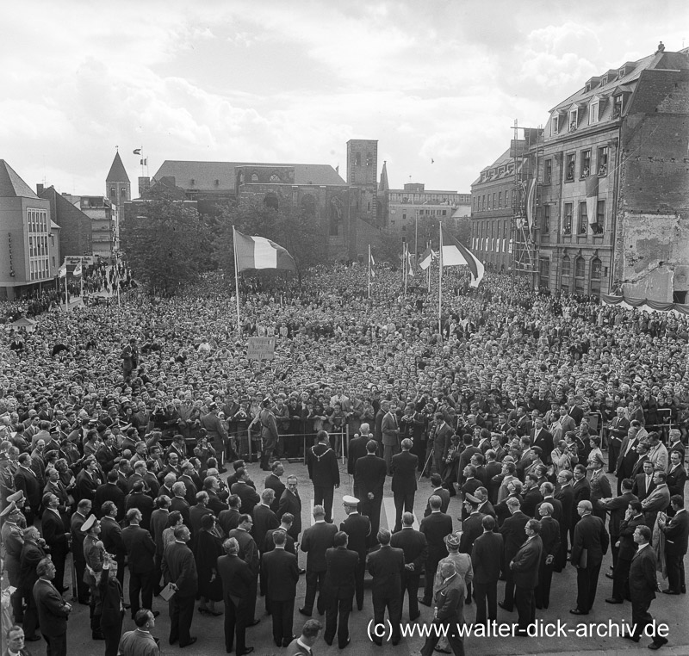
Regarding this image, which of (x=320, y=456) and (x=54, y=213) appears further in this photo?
(x=54, y=213)

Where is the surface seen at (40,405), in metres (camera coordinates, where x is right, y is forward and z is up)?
(-6.21, 13.58, -1.57)

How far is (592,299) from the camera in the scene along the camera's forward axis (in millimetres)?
38719

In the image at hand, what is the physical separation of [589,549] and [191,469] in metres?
5.50

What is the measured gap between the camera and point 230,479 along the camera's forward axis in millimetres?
9609

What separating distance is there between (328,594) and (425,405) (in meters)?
7.16

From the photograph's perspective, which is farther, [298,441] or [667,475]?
[298,441]

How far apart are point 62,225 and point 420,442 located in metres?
75.7

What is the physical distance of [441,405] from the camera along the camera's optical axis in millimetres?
13789

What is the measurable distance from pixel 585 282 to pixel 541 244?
6.58m

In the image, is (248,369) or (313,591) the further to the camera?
(248,369)

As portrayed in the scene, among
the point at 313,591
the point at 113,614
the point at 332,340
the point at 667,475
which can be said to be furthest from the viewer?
the point at 332,340

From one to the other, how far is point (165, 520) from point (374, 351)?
49.7ft

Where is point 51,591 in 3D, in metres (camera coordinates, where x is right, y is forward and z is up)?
(-2.96, 6.73, -2.67)

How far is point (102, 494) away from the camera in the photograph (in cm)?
940

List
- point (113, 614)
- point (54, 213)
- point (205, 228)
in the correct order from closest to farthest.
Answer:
point (113, 614) → point (205, 228) → point (54, 213)

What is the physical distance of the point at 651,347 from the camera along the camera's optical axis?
2256cm

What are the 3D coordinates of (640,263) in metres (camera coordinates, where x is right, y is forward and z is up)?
(17.23, 38.75, 3.74)

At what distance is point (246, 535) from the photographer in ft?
25.7

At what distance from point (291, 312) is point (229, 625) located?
25.1 metres

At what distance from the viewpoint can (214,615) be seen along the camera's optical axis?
8.55 m

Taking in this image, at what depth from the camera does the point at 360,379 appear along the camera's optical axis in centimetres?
1692

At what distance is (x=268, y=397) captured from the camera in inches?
571
